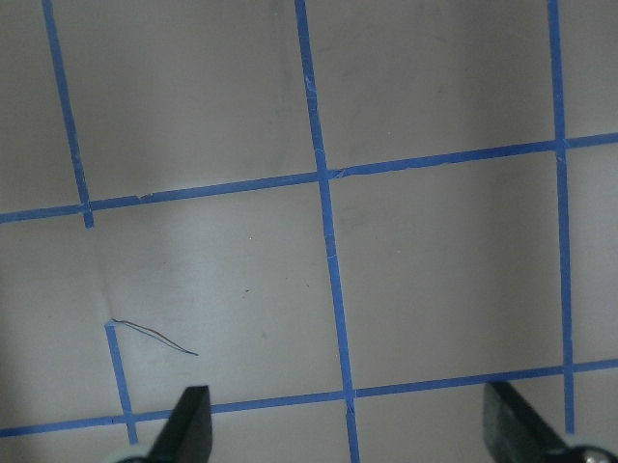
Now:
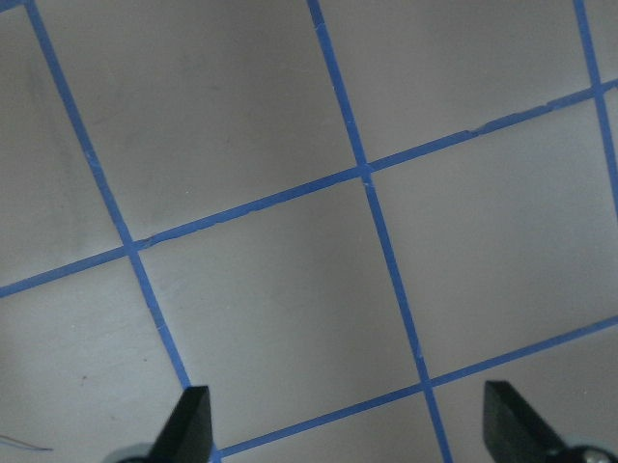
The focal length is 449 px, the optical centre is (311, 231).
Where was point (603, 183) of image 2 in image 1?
out of view
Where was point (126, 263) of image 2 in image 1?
[316, 189]
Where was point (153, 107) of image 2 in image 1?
[379, 46]
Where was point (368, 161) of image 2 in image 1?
[566, 137]
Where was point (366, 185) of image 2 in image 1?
[559, 160]
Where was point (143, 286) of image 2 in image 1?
[324, 214]
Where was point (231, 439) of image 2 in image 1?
[368, 381]
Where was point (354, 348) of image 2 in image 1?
[508, 317]
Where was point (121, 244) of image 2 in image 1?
[315, 170]
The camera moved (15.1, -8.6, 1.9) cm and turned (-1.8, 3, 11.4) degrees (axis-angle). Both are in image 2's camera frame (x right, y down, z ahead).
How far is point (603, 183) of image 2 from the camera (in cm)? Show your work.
Same point in image 1: out of view, so can't triangulate
Estimated depth ≈ 45.3 cm
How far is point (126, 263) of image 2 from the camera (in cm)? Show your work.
Same point in image 1: (316, 189)
Lens distortion: small
Corrected for the turn = (316, 189) rotated by (1.8, -3, -11.4) degrees = (283, 177)
Disparity in x = 283 - 126 = 157 px
Pixels from centre = 283 - 311 = -28 px
Depth = (focal length * move right - pixels from centre * move ahead) / disparity = (449 * 15.1 - (-28) * 1.9) / 157 = (6779.9 - (-53.2)) / 157 = 6833.1 / 157 = 43.5 cm
